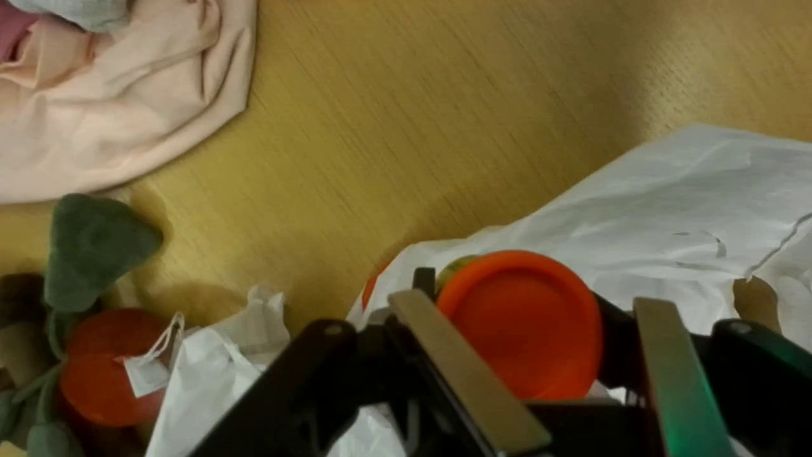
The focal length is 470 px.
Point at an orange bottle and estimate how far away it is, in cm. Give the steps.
Position in the image: (523, 324)
Edge pixels: (476, 256), (590, 386)
Size in the image = sqrt((590 - 476)**2 + (386 - 256)**2) = 173 px
True size ~ 4.7 cm
Distance from the camera = focal length * true size / size in the image = 470 * 4.7 / 173 = 12.8 cm
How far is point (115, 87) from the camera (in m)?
0.290
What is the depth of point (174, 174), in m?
0.330
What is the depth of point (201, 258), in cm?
33.6
